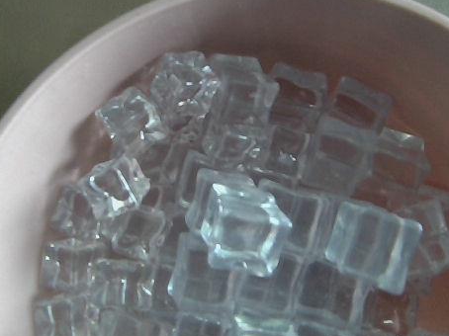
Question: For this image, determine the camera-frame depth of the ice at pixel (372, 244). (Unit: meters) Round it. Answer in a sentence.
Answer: From where the picture was taken, the ice at pixel (372, 244) is about 0.15m away.

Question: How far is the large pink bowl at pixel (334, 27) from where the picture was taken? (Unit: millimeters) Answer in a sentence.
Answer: Seen from the camera, the large pink bowl at pixel (334, 27) lies at a depth of 156mm.

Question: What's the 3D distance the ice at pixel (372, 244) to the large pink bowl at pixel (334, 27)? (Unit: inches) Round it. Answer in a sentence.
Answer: The estimated distance from the large pink bowl at pixel (334, 27) to the ice at pixel (372, 244) is 3in.

